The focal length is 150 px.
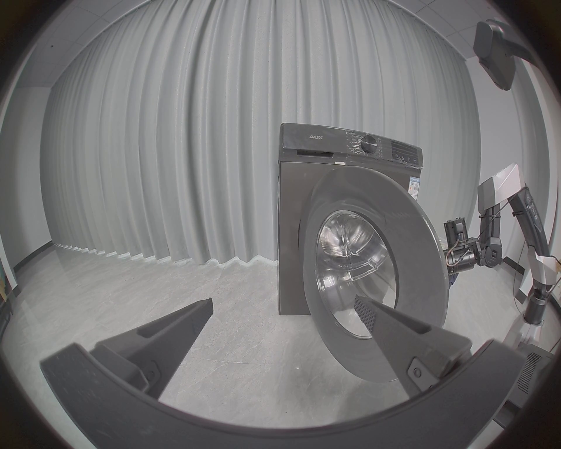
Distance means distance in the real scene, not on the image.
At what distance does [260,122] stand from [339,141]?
647mm

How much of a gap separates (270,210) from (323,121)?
0.699 meters

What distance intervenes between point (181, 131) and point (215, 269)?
3.243ft

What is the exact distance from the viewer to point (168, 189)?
3.054 ft

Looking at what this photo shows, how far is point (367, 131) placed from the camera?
35.84 inches

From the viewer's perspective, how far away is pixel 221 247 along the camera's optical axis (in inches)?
42.86

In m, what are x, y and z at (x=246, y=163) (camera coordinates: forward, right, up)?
(0.939, -0.220, 0.396)

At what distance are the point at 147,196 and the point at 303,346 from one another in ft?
4.499

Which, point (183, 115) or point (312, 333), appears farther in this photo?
point (183, 115)

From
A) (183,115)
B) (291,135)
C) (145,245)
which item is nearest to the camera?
(291,135)

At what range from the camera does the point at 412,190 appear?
49.1 centimetres

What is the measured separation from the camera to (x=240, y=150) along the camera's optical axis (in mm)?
886

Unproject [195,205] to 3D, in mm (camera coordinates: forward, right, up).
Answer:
(973, -593, 130)

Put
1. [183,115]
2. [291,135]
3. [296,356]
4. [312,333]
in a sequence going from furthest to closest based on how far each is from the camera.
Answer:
[183,115], [312,333], [296,356], [291,135]

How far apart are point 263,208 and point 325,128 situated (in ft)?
2.265

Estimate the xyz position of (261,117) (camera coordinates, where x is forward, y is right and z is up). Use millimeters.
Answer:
(834, -115, 674)

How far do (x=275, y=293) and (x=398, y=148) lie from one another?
3.061ft

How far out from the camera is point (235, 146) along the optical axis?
0.879 m

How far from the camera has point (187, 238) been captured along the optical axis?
104.8 centimetres

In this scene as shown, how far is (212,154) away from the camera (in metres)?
0.888

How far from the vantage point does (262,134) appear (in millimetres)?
869

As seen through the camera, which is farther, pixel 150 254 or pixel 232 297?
pixel 150 254

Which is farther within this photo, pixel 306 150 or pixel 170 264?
pixel 170 264
